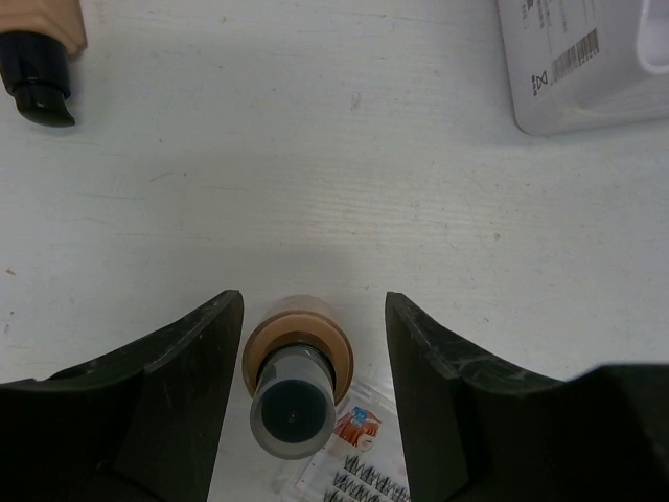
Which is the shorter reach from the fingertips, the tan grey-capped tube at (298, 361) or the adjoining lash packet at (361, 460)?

Should be the tan grey-capped tube.

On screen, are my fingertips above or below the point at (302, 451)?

The fingertips appear above the point at (302, 451) in the picture.

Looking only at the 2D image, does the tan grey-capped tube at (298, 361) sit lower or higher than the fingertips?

The tan grey-capped tube at (298, 361) is lower in the 2D image.

